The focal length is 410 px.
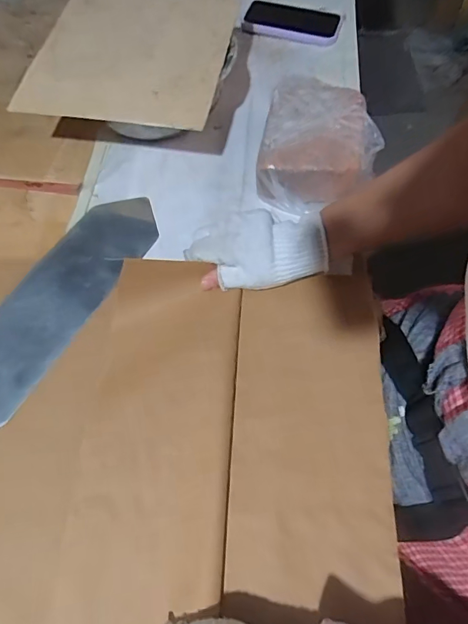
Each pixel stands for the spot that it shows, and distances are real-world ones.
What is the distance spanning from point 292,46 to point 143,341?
55.7cm

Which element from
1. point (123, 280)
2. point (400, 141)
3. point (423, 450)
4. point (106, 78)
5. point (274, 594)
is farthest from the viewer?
point (400, 141)

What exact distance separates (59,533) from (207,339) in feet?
0.716

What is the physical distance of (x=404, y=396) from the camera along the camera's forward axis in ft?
1.232

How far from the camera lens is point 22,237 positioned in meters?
0.492

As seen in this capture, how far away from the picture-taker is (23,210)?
51.8 centimetres

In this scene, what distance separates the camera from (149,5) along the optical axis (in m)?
0.566

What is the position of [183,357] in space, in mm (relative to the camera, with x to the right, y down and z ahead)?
(-52, 47, 399)

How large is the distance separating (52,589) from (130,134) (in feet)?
1.720

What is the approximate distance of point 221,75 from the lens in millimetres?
508

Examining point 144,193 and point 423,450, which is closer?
point 423,450

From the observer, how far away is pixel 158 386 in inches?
14.92

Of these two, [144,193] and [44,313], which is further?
[144,193]

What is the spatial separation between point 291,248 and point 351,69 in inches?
15.44

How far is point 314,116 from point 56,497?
1.614ft

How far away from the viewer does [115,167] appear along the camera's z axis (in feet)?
1.806

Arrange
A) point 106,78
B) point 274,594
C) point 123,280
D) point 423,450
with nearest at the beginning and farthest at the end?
point 274,594 < point 423,450 < point 123,280 < point 106,78

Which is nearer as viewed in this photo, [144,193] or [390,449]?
[390,449]

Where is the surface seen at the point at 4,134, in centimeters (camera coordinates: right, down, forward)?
(-34.2, -25.9, 59.5)

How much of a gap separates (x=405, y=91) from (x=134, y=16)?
153.3cm

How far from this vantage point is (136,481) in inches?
13.25

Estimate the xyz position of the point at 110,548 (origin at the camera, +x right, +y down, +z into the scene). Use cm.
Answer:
(-10.4, 19.8, 31.8)

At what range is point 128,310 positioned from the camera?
0.412m
